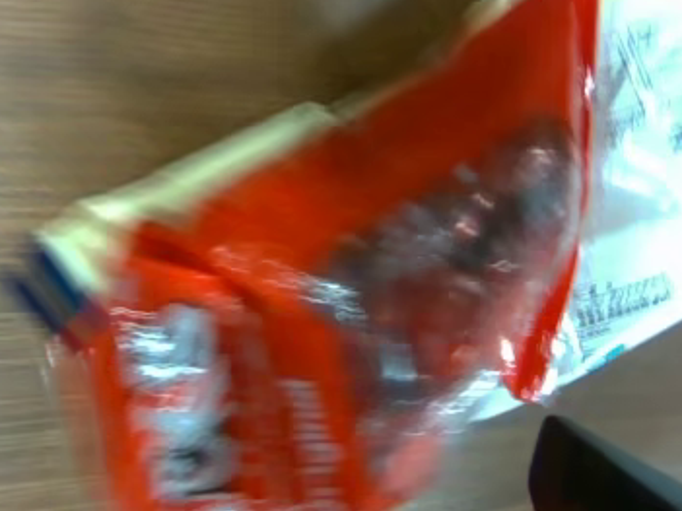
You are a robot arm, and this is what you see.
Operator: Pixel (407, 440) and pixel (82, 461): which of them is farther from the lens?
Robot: Pixel (82, 461)
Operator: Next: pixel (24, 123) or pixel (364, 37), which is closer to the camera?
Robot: Pixel (24, 123)
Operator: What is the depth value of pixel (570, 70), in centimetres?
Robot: About 12.8 centimeters
